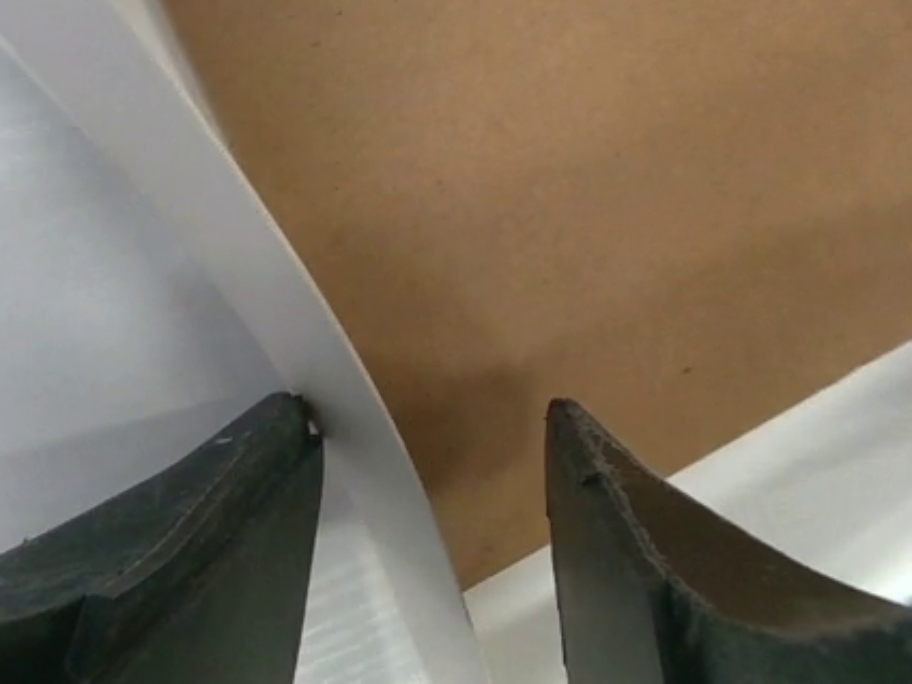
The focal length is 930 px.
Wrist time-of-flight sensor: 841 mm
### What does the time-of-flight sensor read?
841 mm

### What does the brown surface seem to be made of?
It looks like cardboard or brown paper.

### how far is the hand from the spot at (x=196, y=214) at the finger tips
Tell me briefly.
4.7 centimeters away.

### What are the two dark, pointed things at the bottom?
They look like the gripper's own two fingers.

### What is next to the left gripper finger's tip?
A pale curved strip or edge

